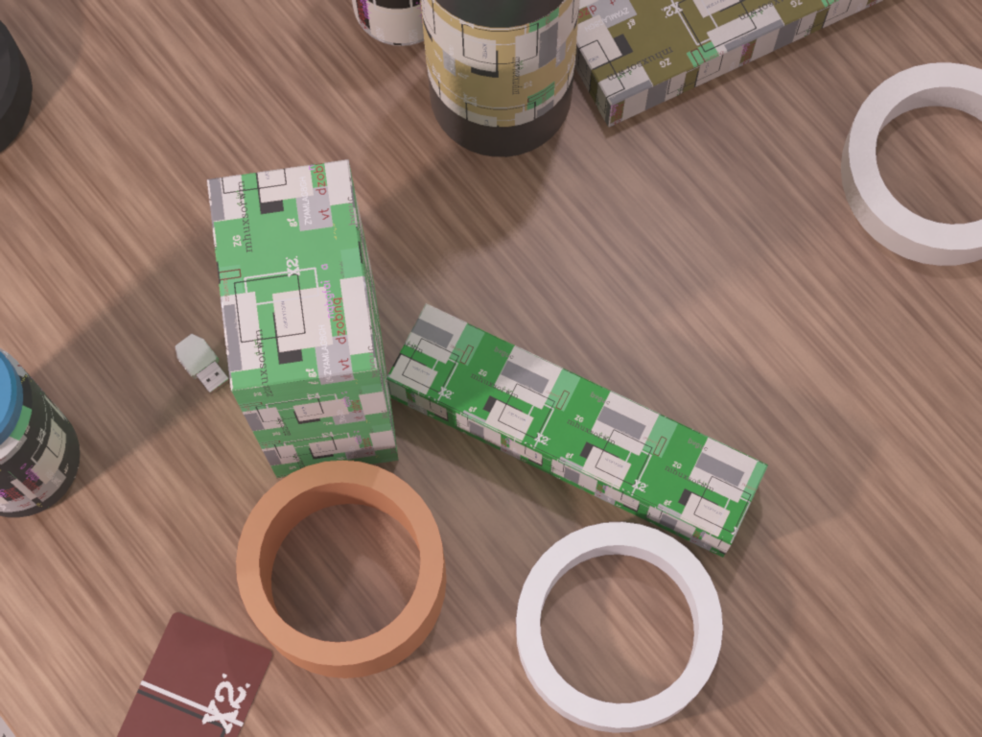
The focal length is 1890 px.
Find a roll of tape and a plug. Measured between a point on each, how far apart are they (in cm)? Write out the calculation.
Roll of tape: pixel (648, 551), depth: about 91.2 cm
Plug: pixel (200, 363), depth: about 95.7 cm
Offset in the image plane: about 24.1 cm
Depth offset = 95.7 - 91.2 = 4.5 cm
Total distance = sqrt(offset in the image plane^2 + depth offset^2) = sqrt(24.1^2 + 4.5^2) = 24.5 cm
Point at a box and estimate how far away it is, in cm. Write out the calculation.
Pixel: (302, 316)
Edges: (225, 331), (377, 309)
Size in pixels = sqrt((377 - 225)^2 + (331 - 309)^2) = 154 px
True size: about 6.8 cm
Depth = focal length * true size / size in pixels = 1890 * 6.8 / 154 = 83.5 cm
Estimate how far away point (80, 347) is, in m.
0.97
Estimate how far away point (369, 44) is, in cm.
101.4
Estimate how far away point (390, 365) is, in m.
0.96
